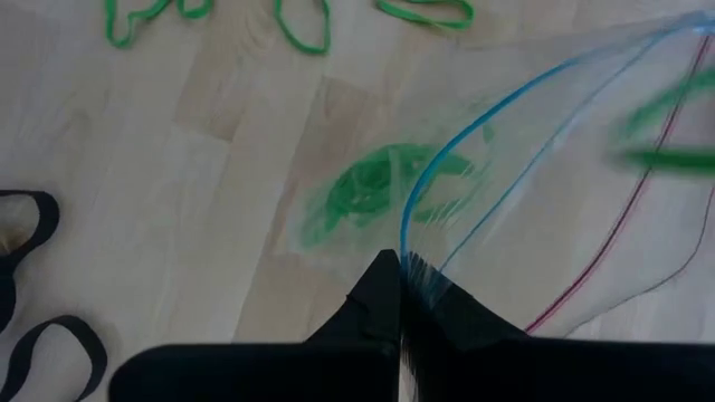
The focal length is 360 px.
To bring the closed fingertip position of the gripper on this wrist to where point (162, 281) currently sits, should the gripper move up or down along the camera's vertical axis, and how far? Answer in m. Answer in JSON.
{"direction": "down", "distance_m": 0.033}

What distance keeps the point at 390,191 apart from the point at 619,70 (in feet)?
0.70

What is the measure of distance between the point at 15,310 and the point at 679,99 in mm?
505

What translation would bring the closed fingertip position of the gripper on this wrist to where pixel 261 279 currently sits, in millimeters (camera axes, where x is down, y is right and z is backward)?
(33, -77, -136)

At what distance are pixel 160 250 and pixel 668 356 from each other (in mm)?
260

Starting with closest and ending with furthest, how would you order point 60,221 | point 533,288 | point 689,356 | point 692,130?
point 689,356, point 60,221, point 533,288, point 692,130

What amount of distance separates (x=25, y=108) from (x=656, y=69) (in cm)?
46.4

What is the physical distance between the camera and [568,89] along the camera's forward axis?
28.2cm

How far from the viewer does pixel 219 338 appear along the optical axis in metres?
0.24

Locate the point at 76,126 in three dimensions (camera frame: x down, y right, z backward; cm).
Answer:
(-5.0, -18.7, -23.6)

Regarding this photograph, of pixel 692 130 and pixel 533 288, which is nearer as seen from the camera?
pixel 533 288

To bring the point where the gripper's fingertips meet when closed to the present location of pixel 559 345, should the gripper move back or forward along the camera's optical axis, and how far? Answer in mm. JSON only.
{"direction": "back", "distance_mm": 74}

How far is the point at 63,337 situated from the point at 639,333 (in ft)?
1.33

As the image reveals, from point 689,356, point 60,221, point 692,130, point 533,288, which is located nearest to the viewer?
point 689,356

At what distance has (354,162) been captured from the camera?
258mm

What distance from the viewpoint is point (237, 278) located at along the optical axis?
24.3cm

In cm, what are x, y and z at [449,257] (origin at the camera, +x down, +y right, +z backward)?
(3.9, 6.4, -26.3)

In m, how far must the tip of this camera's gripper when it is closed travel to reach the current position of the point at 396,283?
0.03

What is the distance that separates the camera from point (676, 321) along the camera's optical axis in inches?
11.17

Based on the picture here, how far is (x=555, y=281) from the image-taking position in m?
0.27

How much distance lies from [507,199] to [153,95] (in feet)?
0.85

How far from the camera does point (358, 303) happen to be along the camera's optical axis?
0.07 m

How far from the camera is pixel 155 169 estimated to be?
9.47 inches

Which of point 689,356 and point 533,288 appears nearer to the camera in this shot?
point 689,356

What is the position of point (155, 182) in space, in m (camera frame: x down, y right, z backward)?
(-0.014, -0.136, -0.240)

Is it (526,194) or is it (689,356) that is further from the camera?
(526,194)

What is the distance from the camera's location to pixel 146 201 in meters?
0.24
